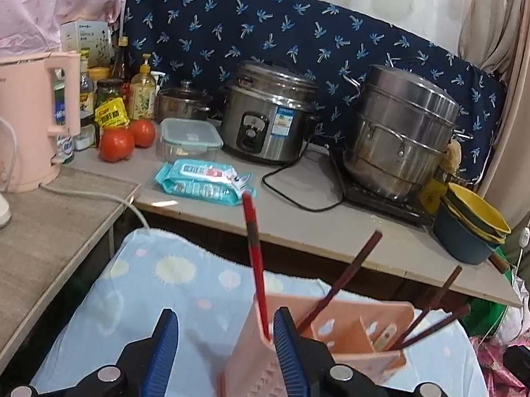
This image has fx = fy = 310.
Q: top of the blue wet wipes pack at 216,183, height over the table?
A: 46 mm.
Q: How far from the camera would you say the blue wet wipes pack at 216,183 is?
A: 596 mm.
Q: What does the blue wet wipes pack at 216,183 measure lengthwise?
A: 200 mm.
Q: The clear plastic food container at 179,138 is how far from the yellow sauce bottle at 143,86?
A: 302 mm.
